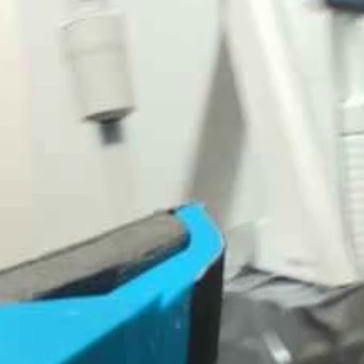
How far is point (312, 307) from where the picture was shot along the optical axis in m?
0.451

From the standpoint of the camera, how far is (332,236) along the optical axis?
468mm

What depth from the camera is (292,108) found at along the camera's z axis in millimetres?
476

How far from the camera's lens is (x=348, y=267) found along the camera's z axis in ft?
1.534

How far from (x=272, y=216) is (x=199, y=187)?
0.104 metres

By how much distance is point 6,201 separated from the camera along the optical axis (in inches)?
47.99

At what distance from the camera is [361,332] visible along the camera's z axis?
484mm

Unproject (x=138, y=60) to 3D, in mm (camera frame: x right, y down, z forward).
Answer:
(-36, -103, 615)

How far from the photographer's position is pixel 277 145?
48.0cm

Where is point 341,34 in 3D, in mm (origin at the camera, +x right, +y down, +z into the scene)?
(106, -99, 499)

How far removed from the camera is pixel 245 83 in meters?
0.496

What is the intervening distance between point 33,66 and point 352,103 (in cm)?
34.3

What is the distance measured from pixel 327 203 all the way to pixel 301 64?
3.85 inches

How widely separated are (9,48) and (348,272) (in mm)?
919

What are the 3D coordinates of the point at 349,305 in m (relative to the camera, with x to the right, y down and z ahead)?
(0.102, 0.075, 0.473)

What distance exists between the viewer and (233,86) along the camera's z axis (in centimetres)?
55.4
